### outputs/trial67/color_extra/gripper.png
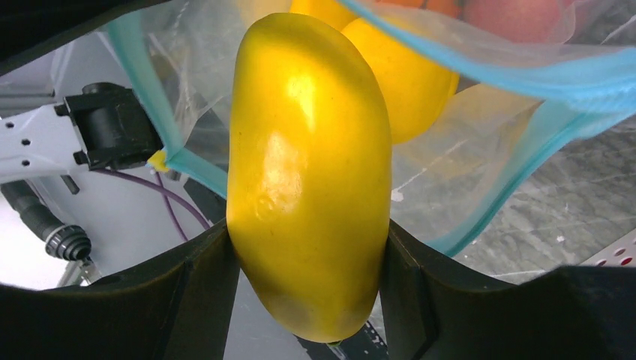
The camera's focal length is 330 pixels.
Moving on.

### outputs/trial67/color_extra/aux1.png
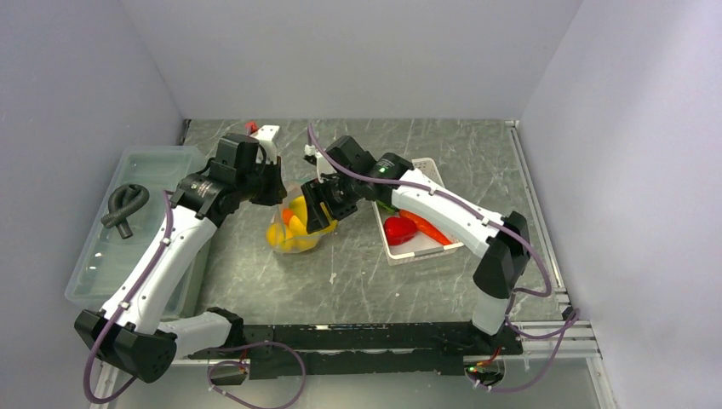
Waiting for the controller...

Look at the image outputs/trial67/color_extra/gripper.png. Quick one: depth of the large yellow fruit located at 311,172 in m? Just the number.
0.095
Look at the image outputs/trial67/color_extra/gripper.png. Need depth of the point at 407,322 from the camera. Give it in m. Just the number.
0.083
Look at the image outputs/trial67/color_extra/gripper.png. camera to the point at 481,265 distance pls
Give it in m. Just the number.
0.314
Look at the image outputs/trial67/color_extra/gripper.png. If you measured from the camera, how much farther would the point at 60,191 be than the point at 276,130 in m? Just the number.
0.580
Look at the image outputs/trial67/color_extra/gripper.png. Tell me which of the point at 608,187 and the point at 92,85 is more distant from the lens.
point at 92,85
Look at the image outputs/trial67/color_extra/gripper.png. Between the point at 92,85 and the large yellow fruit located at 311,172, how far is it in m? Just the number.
0.341
